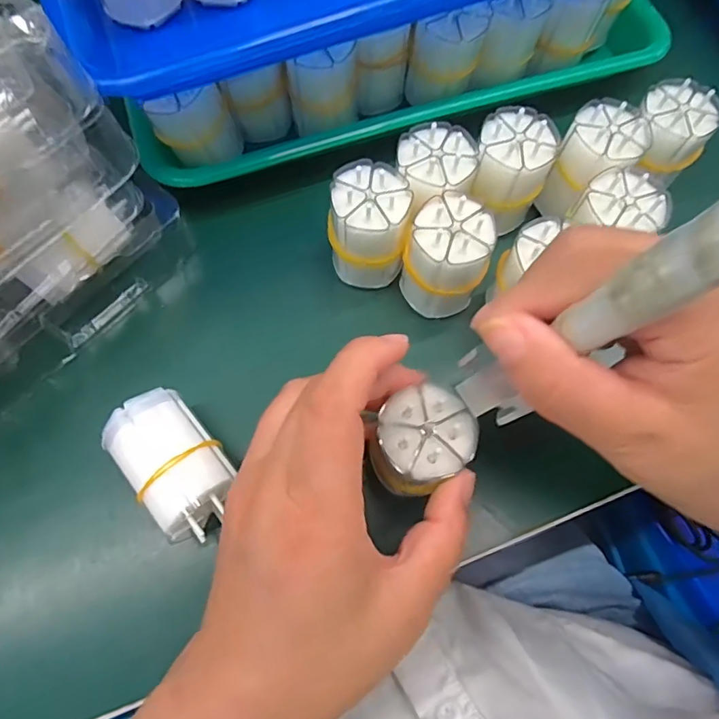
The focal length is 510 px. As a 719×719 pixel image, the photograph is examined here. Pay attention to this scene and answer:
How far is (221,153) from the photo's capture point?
11.48 inches

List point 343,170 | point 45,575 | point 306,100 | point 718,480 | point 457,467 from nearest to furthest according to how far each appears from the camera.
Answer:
1. point 718,480
2. point 457,467
3. point 343,170
4. point 306,100
5. point 45,575

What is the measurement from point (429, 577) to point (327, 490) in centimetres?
5.3

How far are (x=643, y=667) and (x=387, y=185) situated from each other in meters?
0.28

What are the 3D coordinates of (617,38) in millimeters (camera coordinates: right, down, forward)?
(169, -210, 335)

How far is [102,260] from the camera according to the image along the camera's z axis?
0.875ft

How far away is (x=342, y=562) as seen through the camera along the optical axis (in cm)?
15.8

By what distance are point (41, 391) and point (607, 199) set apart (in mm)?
294

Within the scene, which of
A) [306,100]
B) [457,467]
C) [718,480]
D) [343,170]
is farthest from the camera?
[306,100]

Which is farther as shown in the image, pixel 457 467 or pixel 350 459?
pixel 457 467

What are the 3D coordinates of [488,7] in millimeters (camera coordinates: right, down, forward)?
(69, -188, 273)

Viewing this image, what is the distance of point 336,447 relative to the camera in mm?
164

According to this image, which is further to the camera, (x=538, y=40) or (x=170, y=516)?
(x=538, y=40)

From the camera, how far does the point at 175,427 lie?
0.22 meters

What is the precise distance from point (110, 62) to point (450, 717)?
0.36 meters

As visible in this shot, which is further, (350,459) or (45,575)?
(45,575)

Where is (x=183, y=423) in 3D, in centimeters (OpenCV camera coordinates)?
(-7.8, 2.8, 22.6)

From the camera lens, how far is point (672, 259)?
0.12 metres

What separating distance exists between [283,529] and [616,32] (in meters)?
0.37

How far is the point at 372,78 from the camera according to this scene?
302 millimetres

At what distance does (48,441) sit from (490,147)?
270mm

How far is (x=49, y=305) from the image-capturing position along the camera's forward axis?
0.845 feet

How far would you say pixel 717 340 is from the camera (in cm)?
14.1
